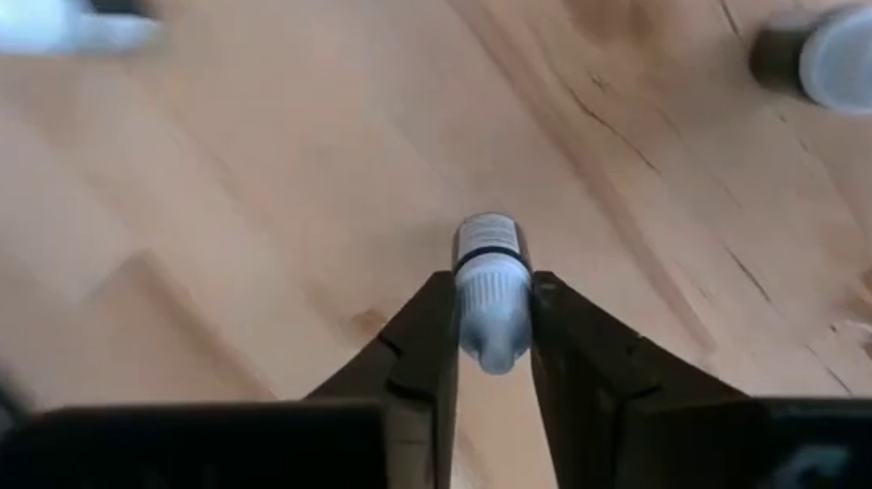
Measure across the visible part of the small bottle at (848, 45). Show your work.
Real span ≈ 1.8 cm
Endpoints: (848, 7), (848, 112)
Span in the image = 112 - 7 = 105 px
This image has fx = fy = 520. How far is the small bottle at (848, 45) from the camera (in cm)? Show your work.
Depth = focal length * real span / span in the image = 520 * 1.8 / 105 = 8.9 cm
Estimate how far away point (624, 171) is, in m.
0.131
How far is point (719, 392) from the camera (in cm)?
5.9
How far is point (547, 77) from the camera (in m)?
0.127
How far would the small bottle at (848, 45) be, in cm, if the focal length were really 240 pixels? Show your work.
Depth = focal length * real span / span in the image = 240 * 1.8 / 105 = 4.1 cm
